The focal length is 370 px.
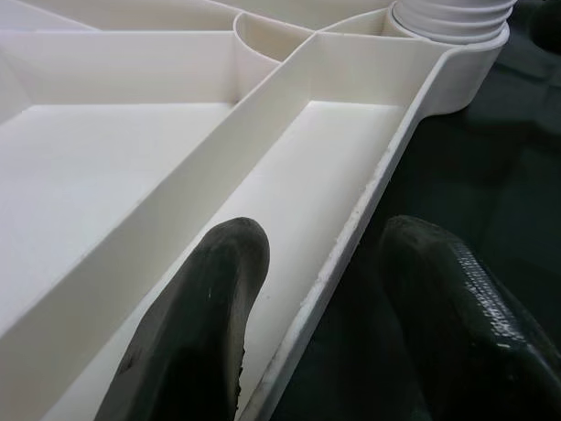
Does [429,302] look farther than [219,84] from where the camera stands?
No

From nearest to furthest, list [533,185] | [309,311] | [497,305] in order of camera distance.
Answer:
[497,305] → [309,311] → [533,185]

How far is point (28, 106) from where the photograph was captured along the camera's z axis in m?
0.223

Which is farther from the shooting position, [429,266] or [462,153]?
[462,153]

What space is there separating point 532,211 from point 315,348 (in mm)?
121

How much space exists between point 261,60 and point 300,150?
0.049 metres

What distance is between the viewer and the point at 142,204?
0.121m

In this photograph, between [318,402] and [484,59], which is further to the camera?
[484,59]

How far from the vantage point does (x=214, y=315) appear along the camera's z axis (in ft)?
0.199

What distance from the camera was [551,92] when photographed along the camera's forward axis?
225 millimetres

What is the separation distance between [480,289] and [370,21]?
19.2 centimetres

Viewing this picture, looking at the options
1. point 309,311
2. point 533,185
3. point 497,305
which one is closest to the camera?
point 497,305

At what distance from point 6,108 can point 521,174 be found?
0.932 ft

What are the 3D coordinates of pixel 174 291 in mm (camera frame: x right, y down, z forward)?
(-20, 15, 71)

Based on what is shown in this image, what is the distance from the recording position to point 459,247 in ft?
0.229

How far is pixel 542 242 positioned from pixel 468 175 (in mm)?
45

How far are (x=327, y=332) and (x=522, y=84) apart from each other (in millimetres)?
218

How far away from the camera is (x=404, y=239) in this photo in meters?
0.083

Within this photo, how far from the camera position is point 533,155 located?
189 millimetres

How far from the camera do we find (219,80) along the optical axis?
7.83 inches

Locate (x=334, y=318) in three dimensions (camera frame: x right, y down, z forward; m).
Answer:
(0.017, 0.033, 0.114)

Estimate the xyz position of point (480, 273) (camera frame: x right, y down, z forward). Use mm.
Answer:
(35, 11, 64)

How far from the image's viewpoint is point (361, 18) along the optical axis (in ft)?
0.681
